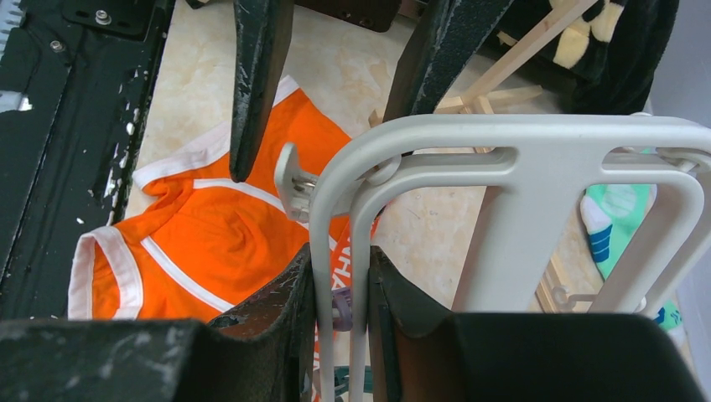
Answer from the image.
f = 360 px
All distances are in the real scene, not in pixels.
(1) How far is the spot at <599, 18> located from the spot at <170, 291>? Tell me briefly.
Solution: Around 55.0 centimetres.
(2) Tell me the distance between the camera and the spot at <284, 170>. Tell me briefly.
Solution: Its depth is about 12.3 centimetres.
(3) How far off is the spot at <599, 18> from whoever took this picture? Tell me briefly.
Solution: Its depth is about 42.8 centimetres.
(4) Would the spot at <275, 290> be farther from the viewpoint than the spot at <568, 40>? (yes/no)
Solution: no
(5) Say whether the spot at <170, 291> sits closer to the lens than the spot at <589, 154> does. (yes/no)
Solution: no
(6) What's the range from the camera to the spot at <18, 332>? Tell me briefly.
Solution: 3.3 centimetres, roughly.
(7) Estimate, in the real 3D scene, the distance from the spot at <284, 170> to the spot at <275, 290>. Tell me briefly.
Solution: About 4.3 centimetres apart.
